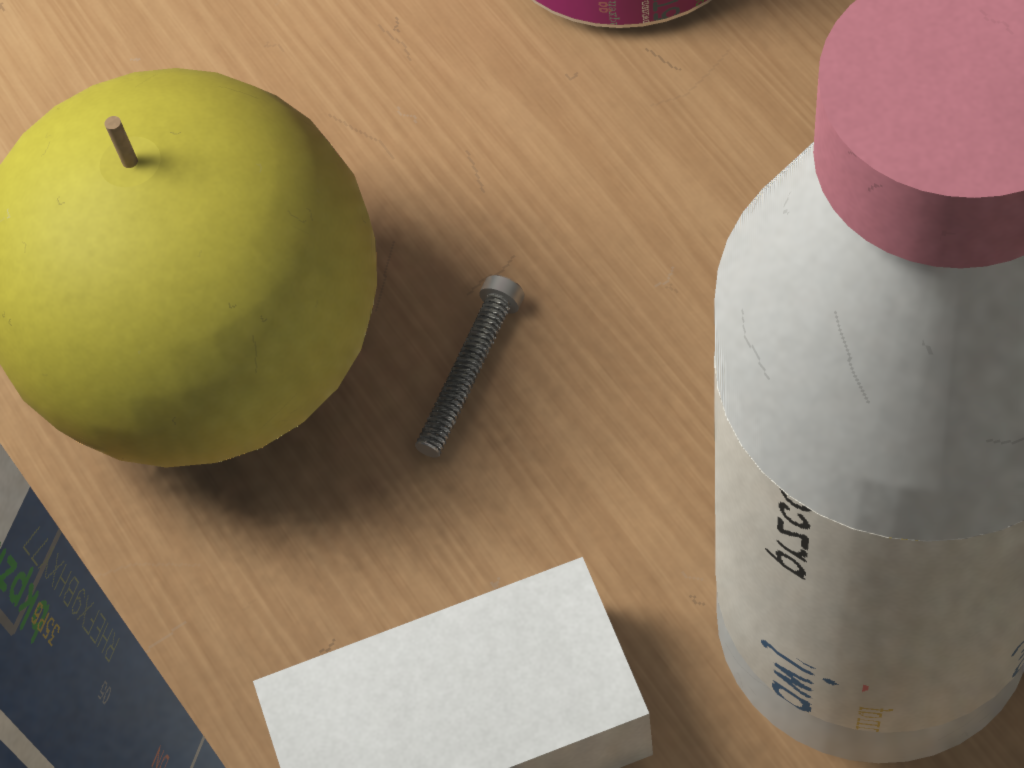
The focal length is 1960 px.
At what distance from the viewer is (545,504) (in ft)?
1.12

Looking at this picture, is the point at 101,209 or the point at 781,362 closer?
the point at 781,362

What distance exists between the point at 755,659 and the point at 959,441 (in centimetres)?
8.7

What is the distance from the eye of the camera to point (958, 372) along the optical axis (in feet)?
0.71

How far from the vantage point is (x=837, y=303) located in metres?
0.22

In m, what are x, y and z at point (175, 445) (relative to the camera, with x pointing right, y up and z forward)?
(-0.055, -0.010, 0.319)

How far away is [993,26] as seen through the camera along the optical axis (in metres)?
0.20

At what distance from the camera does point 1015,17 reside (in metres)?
0.20

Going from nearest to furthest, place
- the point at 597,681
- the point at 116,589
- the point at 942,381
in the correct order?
the point at 942,381 < the point at 597,681 < the point at 116,589

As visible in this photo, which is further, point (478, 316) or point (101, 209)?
point (478, 316)

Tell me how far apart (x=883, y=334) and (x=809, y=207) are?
0.054 feet

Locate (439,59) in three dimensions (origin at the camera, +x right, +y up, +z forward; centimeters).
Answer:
(-1.4, 6.5, 39.1)

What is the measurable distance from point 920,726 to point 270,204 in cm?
12.9

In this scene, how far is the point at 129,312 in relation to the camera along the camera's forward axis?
302mm

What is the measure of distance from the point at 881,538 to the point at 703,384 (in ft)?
0.36

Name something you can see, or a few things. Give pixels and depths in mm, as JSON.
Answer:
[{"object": "bolt", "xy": [469, 361], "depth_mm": 349}]

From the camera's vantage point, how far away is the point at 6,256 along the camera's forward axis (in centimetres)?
31.0

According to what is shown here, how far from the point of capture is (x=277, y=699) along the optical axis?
1.006 ft
